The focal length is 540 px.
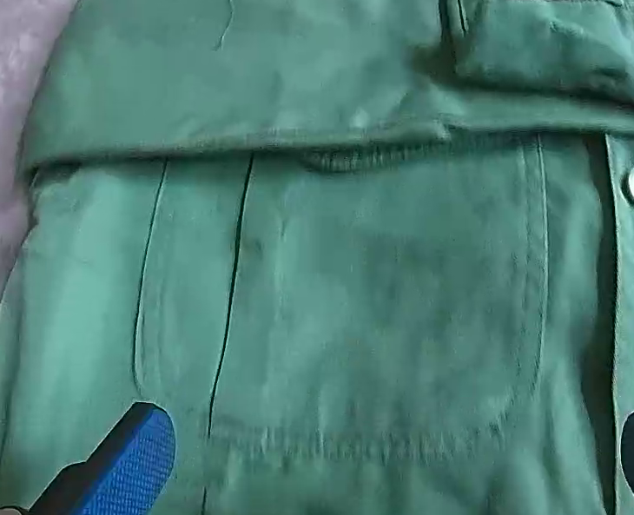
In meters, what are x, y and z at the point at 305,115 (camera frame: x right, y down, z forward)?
(-0.005, -0.051, 0.189)

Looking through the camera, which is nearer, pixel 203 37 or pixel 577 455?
pixel 577 455

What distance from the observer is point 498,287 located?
165 mm

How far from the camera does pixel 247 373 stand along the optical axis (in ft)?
0.582

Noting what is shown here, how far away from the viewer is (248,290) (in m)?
0.186

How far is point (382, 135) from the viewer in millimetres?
182

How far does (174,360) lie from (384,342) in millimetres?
74

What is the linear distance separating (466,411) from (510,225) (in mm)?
63

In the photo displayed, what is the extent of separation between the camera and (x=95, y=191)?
198mm

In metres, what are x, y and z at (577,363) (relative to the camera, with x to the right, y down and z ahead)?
(0.082, 0.034, 0.153)

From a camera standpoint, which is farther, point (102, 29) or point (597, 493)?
point (102, 29)

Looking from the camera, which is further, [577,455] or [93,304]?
[93,304]

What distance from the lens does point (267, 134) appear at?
0.619ft

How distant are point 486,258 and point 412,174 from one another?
3.9cm

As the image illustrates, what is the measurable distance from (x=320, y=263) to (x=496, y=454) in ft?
0.280

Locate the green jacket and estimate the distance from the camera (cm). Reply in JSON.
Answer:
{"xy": [389, 268], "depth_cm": 17.7}

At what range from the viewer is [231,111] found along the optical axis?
193mm

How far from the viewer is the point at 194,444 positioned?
0.564 ft
